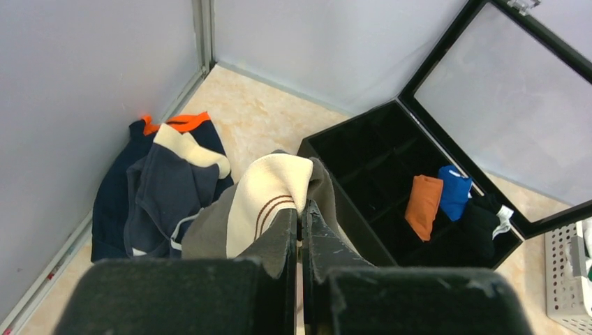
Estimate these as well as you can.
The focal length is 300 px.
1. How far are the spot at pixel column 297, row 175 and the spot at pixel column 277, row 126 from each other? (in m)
0.497 m.
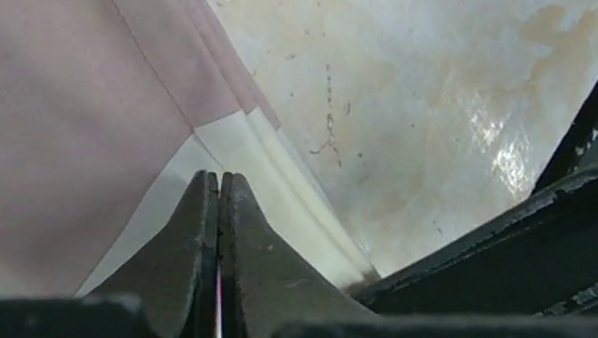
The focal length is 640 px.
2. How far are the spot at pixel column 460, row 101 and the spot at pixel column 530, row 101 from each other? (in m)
0.040 m.
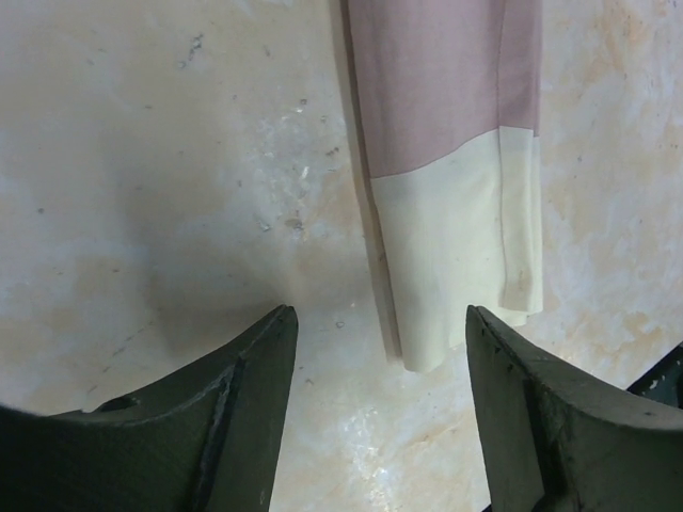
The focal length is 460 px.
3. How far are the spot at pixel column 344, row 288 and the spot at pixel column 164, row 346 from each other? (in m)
0.060 m.
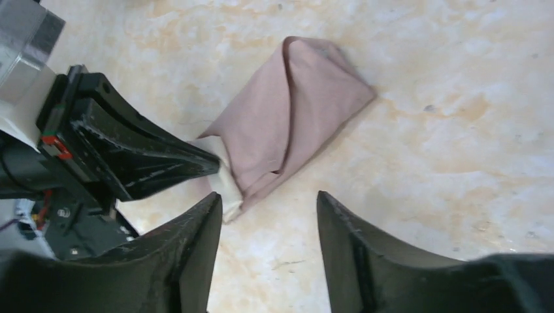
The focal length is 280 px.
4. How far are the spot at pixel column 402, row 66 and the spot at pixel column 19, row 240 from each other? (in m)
0.581 m.
